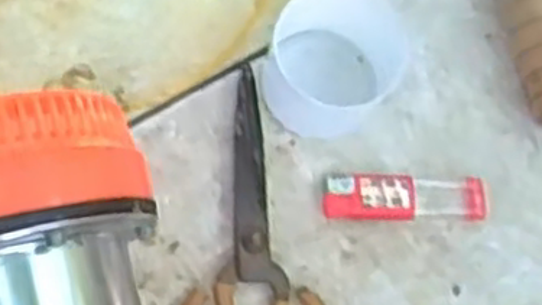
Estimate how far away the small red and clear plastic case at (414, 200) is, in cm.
49.1
